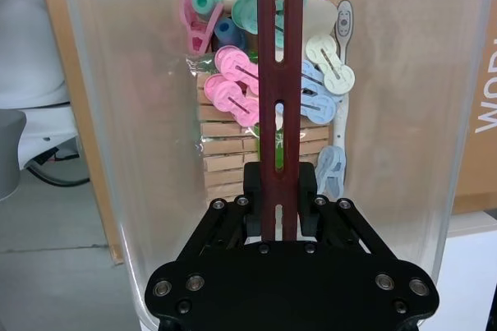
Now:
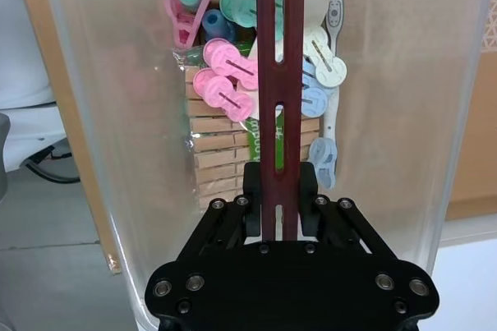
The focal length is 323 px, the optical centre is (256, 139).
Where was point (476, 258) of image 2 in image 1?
[461, 252]
